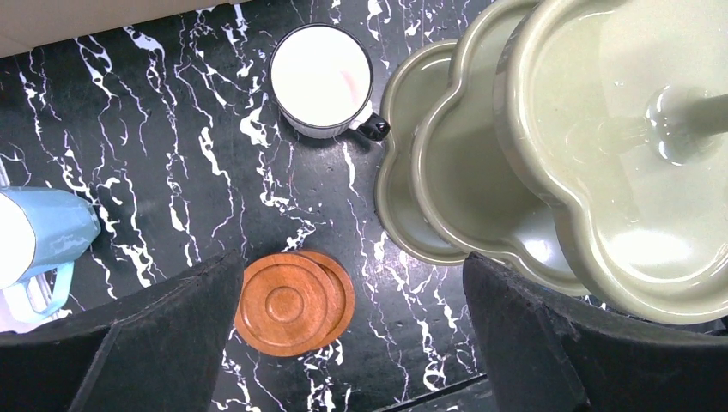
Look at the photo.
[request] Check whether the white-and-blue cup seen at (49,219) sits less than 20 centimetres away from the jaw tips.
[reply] No
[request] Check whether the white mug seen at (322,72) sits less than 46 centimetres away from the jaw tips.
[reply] Yes
